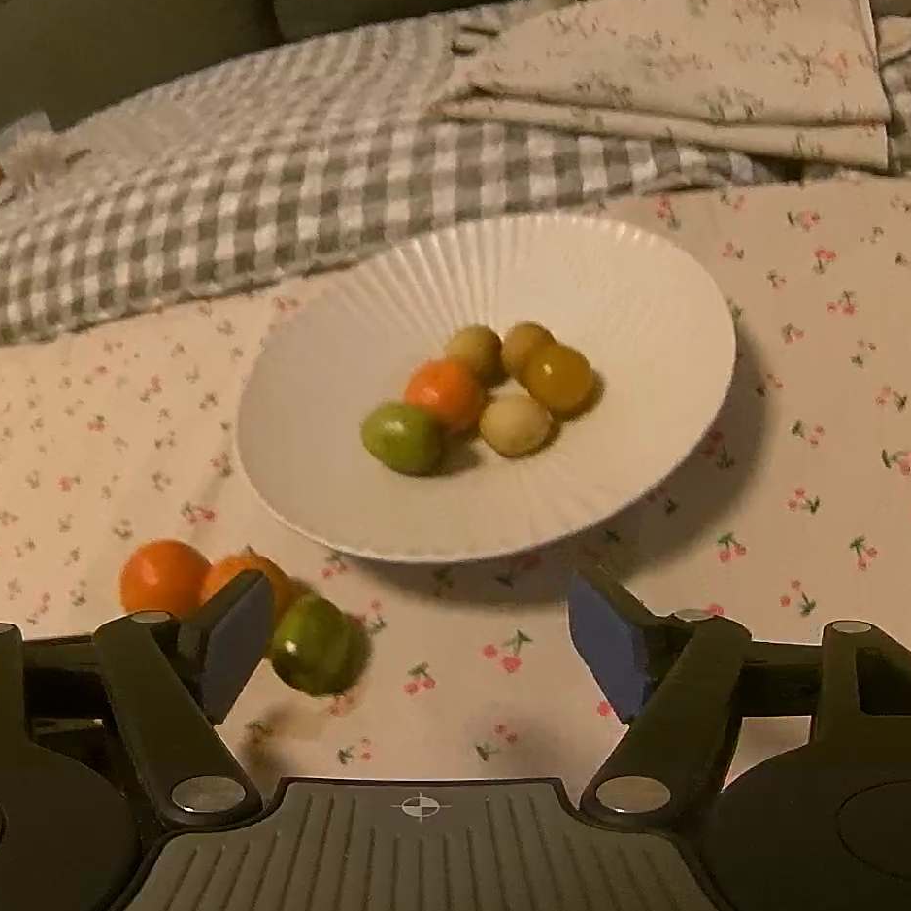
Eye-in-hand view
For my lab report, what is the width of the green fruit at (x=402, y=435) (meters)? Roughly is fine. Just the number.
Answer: 0.04
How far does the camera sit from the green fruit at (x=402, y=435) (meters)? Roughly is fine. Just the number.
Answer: 0.29
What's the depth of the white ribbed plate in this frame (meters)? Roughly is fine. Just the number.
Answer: 0.32
